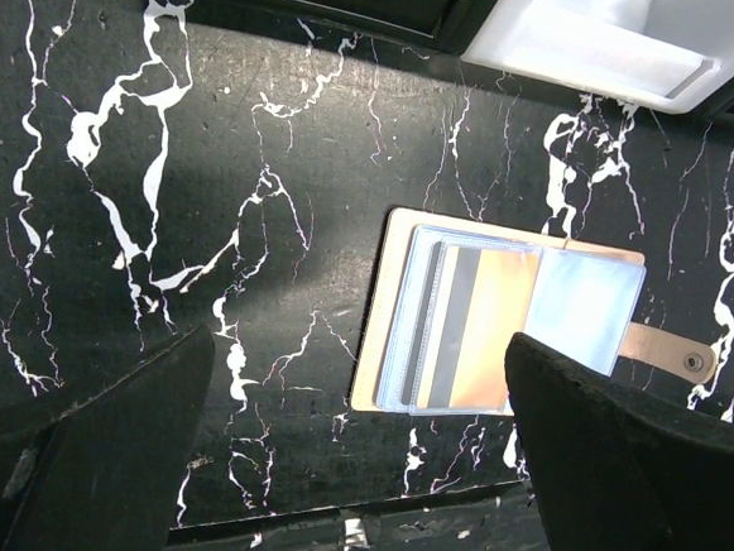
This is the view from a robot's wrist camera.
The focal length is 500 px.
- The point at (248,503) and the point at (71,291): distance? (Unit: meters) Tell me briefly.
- Best guess: 0.135 meters.
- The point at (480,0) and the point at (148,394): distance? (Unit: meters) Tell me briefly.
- Best guess: 0.164 meters.
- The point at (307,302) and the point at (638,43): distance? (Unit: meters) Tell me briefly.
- Best guess: 0.176 meters.
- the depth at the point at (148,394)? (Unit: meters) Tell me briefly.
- 0.105 meters, roughly.
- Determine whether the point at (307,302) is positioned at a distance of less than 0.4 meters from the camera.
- Yes
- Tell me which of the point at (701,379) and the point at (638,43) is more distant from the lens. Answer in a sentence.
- My answer is the point at (701,379).
